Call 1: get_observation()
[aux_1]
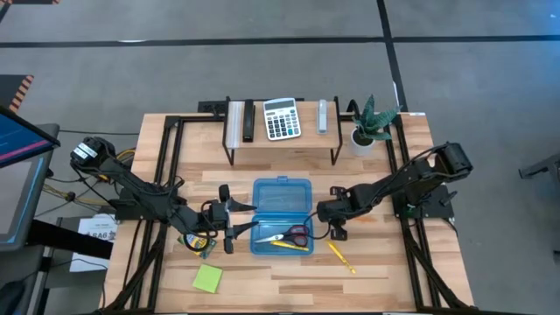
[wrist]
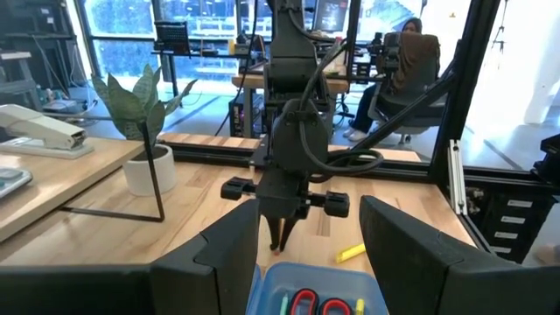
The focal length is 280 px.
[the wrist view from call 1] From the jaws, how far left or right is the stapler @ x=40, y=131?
left by 32.4 cm
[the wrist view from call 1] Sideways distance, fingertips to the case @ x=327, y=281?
right by 4.4 cm
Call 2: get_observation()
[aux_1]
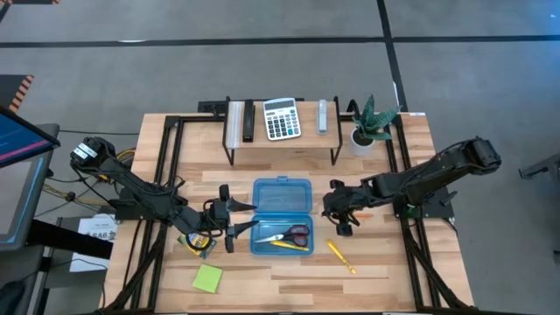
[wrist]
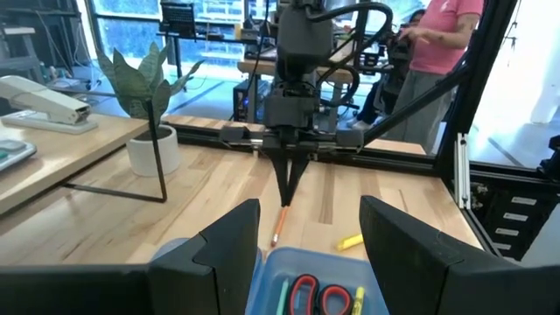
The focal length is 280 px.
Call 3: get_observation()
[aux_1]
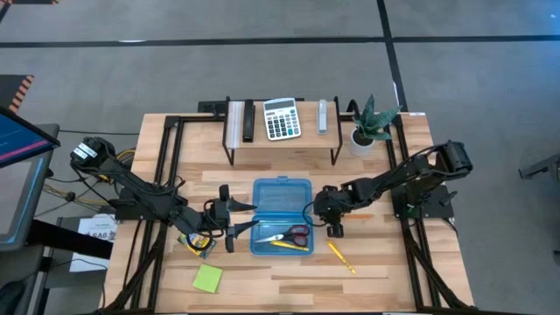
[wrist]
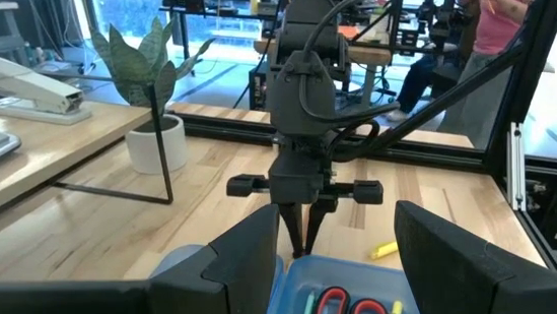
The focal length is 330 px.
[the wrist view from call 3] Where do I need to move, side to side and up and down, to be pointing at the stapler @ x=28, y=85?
left by 31.1 cm, up by 1.0 cm
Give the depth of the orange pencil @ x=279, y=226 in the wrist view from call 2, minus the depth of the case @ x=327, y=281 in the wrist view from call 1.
9.8 cm
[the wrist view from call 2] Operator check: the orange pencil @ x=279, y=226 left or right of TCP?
left
